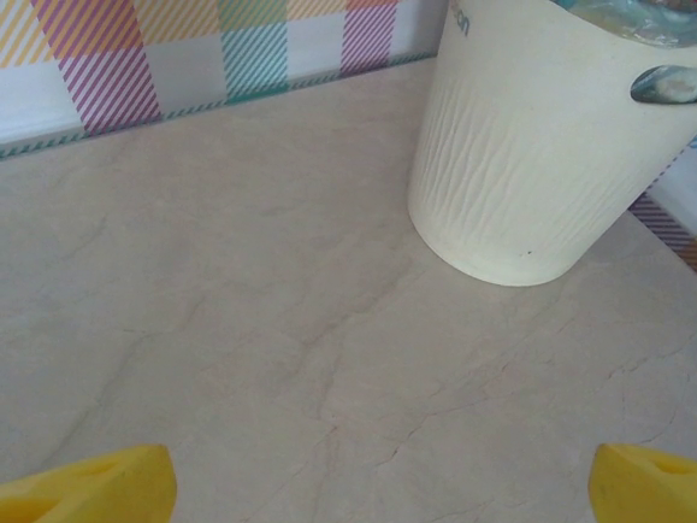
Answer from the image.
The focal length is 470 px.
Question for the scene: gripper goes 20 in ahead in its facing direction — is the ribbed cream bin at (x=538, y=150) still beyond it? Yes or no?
No
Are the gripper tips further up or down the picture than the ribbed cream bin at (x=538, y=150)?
Down
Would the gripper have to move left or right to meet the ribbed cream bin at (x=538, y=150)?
right
